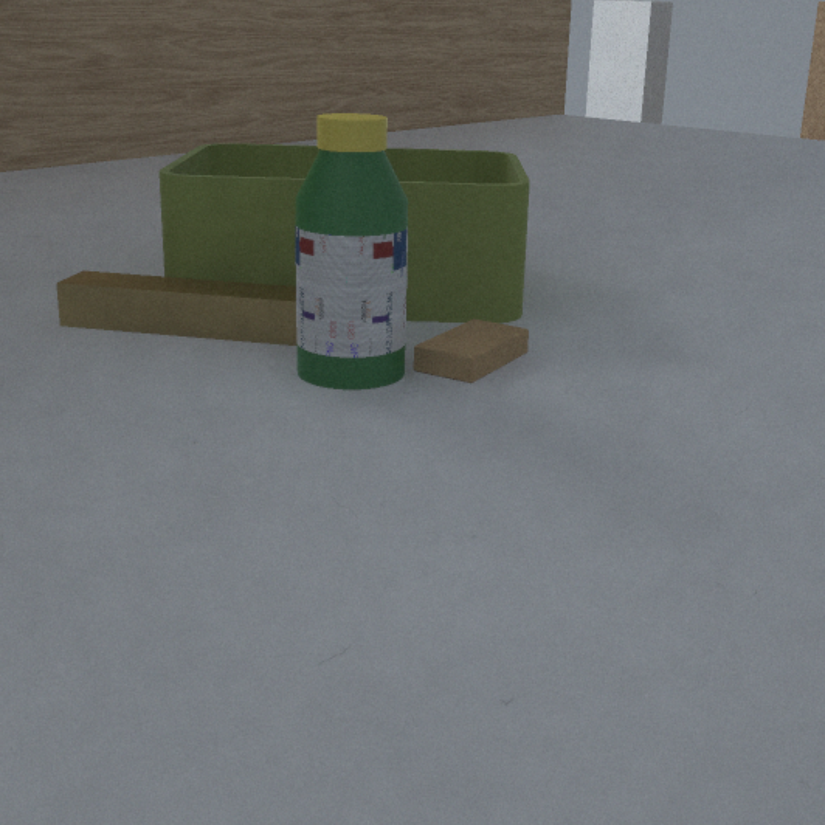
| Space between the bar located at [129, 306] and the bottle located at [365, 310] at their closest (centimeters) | 0.7 centimeters |
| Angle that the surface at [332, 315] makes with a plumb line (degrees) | 0 degrees |
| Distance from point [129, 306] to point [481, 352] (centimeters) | 18.4 centimeters |
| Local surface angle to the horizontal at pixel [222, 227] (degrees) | 90 degrees |
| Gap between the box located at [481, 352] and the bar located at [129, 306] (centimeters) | 3.3 centimeters |
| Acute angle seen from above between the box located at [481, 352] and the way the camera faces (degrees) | 31 degrees |
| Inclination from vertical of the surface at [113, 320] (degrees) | 0 degrees |
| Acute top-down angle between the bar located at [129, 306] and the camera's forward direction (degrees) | 79 degrees |
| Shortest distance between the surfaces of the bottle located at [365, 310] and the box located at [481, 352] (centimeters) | 0.4 centimeters |
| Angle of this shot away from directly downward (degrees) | 70 degrees |
